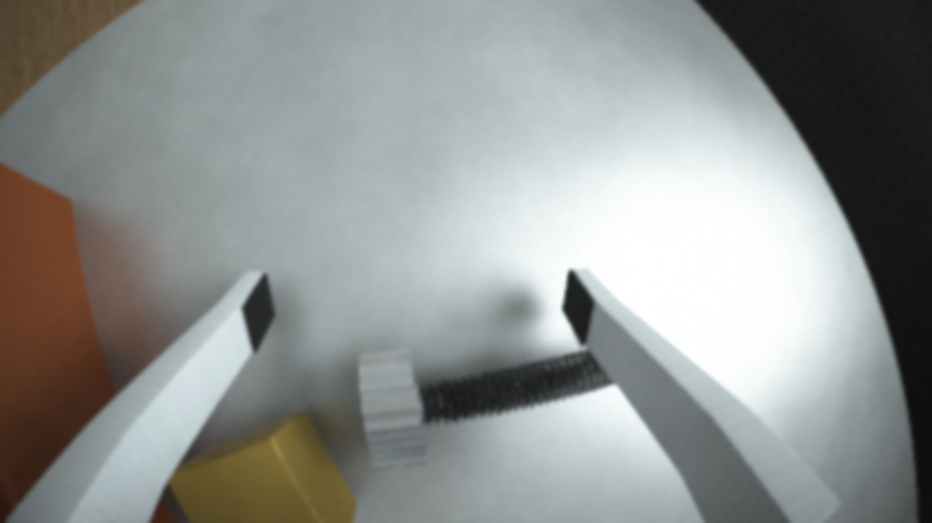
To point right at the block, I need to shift 43 mm to the left and 34 mm down.
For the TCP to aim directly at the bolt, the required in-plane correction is 12 mm to the right and 21 mm down.
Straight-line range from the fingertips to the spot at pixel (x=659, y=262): 105 mm.
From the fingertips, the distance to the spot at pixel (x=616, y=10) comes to 187 mm.
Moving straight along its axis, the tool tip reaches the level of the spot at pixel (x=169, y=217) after 26 mm.
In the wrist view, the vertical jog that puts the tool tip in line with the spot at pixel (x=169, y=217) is 19 mm up.
